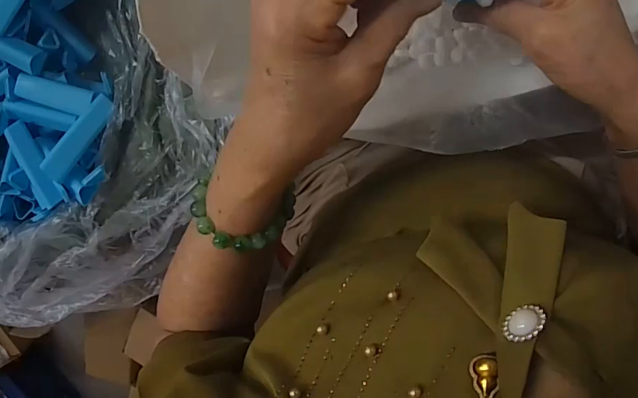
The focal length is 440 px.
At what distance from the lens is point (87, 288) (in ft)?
1.387

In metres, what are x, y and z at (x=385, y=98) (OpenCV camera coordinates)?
(0.046, -0.070, 0.300)

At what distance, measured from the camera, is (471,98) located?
0.280 metres

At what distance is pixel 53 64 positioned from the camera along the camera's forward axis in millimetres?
389

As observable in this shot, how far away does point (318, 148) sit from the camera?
0.667 ft

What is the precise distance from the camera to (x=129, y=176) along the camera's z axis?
394 mm

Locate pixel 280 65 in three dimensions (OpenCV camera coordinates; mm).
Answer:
(-16, -53, 171)

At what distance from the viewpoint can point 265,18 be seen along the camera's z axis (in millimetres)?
160

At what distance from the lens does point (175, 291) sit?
0.943 feet

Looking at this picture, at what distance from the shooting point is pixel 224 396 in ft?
0.697

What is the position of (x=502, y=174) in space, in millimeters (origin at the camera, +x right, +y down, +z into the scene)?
(135, -16, 305)

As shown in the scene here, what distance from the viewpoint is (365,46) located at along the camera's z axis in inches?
7.10
